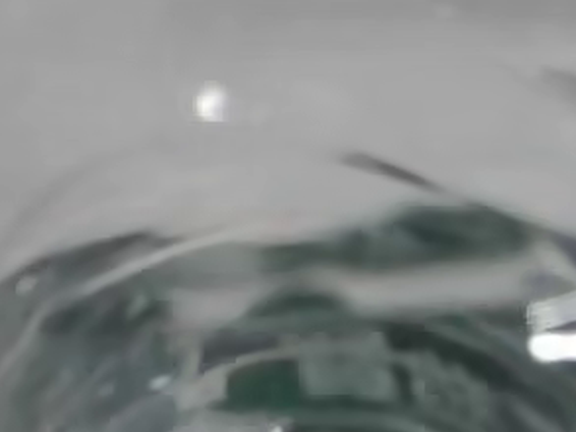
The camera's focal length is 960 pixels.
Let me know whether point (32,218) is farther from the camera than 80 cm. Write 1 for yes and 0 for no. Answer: 0
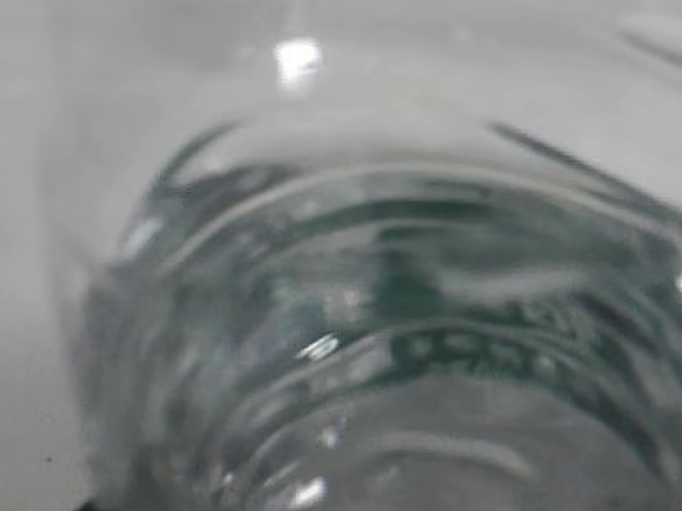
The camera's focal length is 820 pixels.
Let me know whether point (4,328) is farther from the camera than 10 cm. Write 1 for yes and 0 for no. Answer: 1
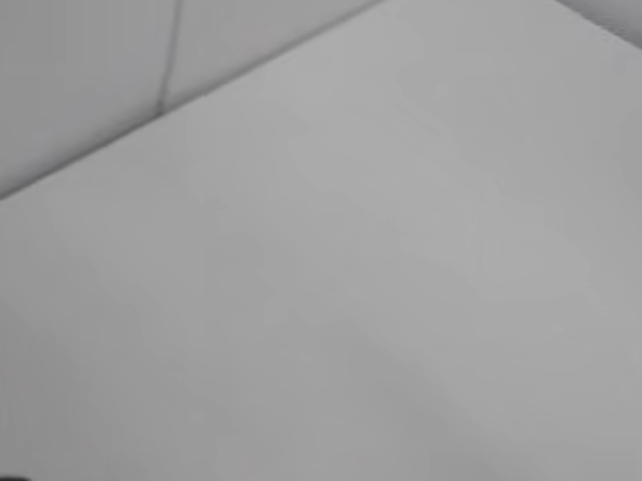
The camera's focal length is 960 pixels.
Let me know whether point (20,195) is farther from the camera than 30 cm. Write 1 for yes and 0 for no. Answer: 1
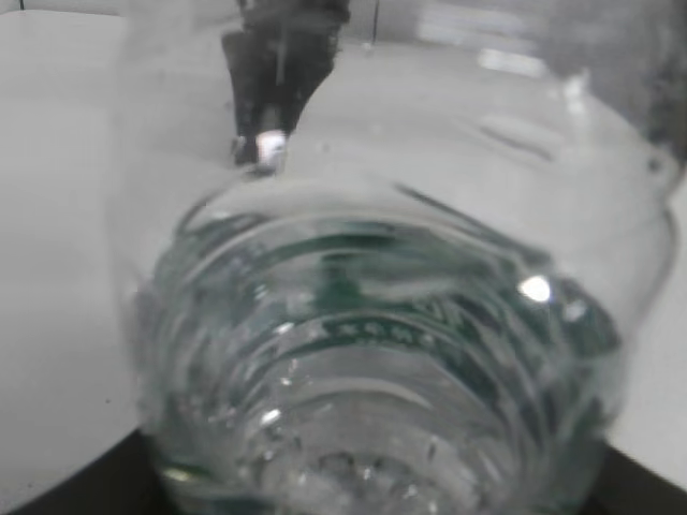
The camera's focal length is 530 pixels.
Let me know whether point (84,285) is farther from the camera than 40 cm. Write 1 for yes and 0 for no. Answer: 0
